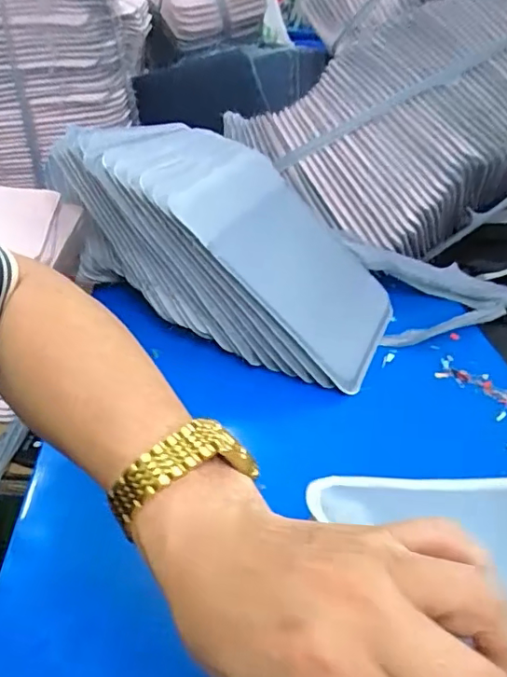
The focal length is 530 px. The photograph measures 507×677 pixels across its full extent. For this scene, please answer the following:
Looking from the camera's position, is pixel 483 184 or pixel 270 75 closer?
pixel 483 184

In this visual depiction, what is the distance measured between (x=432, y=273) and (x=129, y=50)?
2.558 ft

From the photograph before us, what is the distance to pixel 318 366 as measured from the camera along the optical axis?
2.069 feet

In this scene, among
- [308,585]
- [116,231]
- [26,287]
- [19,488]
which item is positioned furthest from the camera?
[116,231]

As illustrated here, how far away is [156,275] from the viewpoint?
673mm

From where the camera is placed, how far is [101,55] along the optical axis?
92.2 centimetres

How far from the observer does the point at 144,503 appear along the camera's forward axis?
0.24 metres

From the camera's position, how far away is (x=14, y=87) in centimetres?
91.8

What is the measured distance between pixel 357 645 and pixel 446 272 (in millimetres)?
728

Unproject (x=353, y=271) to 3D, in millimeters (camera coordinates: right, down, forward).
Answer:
(146, -97, 774)

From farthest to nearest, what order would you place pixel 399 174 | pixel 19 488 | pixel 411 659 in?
pixel 399 174
pixel 19 488
pixel 411 659

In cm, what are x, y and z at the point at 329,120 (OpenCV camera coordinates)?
(12.2, -35.1, 85.5)

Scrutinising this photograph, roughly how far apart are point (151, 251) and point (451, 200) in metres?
0.48

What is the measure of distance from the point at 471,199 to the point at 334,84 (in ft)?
0.96

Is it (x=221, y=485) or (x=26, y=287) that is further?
(x=26, y=287)

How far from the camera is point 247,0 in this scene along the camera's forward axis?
1.26 metres

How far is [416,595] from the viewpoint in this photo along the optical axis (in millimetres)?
176

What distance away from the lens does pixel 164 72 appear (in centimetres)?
104.8

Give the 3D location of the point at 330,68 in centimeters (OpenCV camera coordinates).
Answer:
(12.7, -44.5, 87.5)

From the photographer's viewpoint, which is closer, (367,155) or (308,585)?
(308,585)

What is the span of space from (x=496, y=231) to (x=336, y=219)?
28.5 centimetres

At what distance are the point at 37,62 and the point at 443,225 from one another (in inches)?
28.57

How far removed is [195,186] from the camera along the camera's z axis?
0.66 metres
